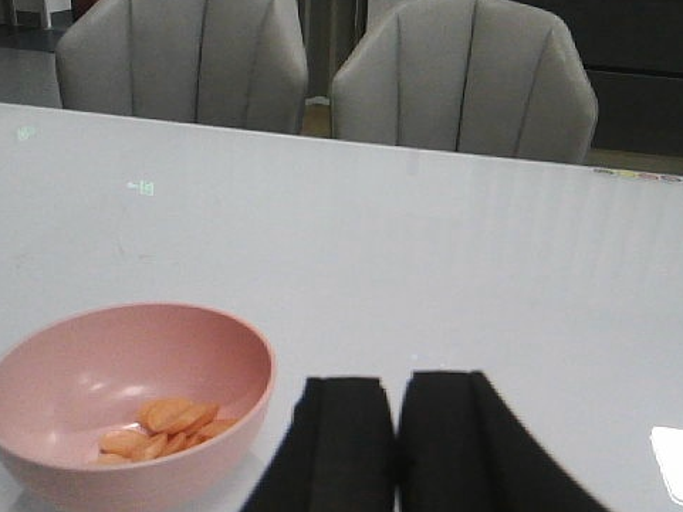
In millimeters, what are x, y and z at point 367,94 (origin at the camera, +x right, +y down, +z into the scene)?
(46, -294, 1259)

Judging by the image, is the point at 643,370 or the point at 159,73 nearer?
the point at 643,370

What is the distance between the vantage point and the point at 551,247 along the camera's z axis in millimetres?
652

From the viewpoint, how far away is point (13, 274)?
21.64 inches

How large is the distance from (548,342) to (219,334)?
243 millimetres

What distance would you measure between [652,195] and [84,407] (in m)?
0.670

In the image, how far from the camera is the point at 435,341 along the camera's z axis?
0.494 meters

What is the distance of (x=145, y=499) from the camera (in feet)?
1.012

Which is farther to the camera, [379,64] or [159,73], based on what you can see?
[159,73]

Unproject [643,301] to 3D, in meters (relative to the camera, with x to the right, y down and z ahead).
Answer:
(0.249, 0.037, 0.566)

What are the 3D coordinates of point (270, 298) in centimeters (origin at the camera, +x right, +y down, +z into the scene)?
(-5.4, 3.2, 53.7)

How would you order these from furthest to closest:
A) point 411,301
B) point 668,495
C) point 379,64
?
point 379,64
point 411,301
point 668,495

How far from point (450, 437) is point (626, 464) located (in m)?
0.335

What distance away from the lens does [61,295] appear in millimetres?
525

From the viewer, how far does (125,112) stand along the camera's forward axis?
55.18 inches

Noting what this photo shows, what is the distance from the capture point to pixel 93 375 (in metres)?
0.379

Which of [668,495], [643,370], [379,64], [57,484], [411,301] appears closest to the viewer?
[57,484]

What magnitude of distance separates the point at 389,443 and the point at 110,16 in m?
1.406

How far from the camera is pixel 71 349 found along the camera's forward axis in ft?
1.220

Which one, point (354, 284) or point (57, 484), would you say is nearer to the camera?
point (57, 484)

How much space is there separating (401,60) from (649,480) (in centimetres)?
103.7

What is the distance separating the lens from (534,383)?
45.4 centimetres

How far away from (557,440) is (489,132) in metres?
0.971
